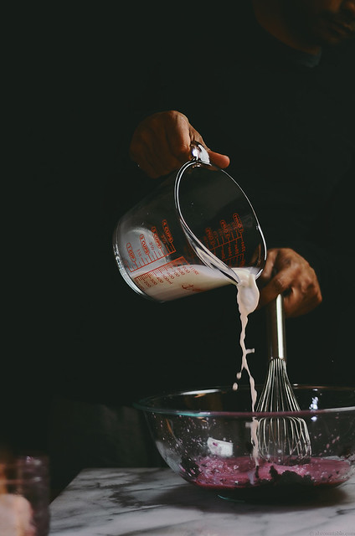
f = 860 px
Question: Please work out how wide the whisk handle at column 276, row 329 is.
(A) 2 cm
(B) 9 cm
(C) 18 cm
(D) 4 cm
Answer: (A)

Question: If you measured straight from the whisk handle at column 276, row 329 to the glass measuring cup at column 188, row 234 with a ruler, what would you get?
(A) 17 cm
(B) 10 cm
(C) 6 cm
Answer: (A)

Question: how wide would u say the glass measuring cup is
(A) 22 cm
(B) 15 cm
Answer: (B)

